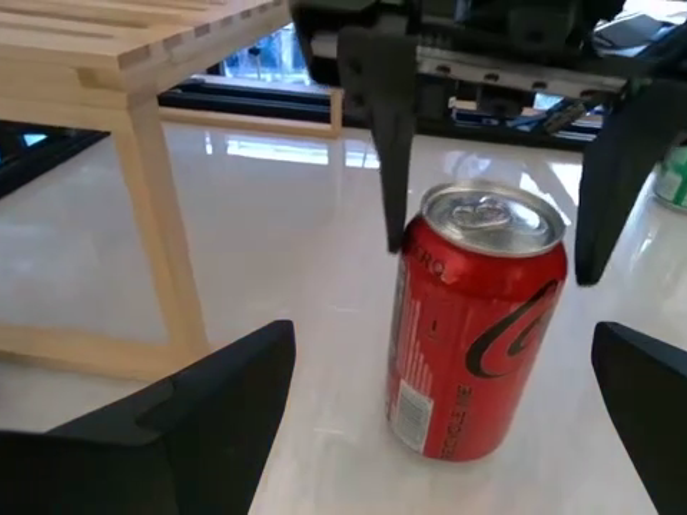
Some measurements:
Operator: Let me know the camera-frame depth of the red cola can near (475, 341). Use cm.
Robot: around 16.3 centimetres
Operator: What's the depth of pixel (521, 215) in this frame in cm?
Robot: around 16.6 centimetres
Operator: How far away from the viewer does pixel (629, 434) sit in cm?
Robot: around 8.5 centimetres
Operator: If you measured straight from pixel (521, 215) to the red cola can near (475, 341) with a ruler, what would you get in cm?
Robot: around 4.9 centimetres
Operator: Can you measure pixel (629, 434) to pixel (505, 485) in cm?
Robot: around 14.6 centimetres
